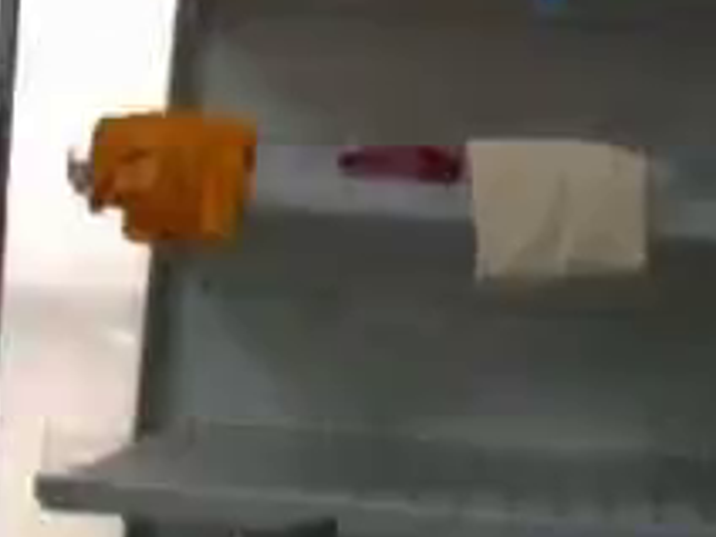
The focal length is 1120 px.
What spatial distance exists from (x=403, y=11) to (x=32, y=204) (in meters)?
0.733

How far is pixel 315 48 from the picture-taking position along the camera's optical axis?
66.43 inches

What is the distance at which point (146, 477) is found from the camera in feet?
4.421

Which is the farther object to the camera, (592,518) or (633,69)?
(633,69)

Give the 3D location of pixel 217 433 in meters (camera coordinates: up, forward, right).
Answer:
(-0.232, 1.607, -0.189)

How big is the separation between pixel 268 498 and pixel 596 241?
0.465m

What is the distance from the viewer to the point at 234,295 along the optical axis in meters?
1.674

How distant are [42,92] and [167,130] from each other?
74.3cm

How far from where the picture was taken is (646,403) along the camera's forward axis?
1.550 m

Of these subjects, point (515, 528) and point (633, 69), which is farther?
point (633, 69)

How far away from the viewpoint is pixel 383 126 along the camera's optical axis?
65.54 inches

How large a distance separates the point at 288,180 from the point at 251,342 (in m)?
0.414

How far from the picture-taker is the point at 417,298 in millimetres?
1618

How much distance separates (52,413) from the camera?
1956mm

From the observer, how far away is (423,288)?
1.616 m

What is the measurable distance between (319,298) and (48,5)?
29.15 inches

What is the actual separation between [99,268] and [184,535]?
0.510m

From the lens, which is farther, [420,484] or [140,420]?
[140,420]

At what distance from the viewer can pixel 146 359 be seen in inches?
66.96

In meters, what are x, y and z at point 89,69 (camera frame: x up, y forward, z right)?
(0.327, 1.957, -0.433)

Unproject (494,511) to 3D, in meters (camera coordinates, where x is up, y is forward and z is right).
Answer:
(-0.275, 1.253, 0.156)
